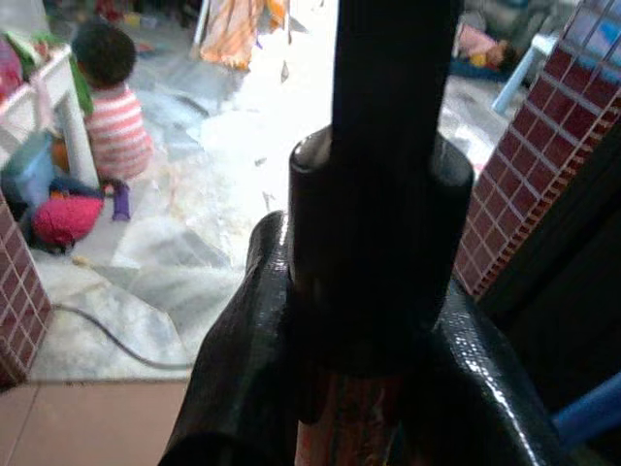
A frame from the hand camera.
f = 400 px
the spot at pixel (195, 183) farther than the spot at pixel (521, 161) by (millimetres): 579
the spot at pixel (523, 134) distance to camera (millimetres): 707
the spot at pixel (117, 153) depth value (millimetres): 1150
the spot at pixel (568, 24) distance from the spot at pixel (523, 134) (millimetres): 177
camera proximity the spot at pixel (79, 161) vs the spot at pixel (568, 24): spot at pixel (568, 24)
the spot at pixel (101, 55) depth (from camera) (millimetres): 1022
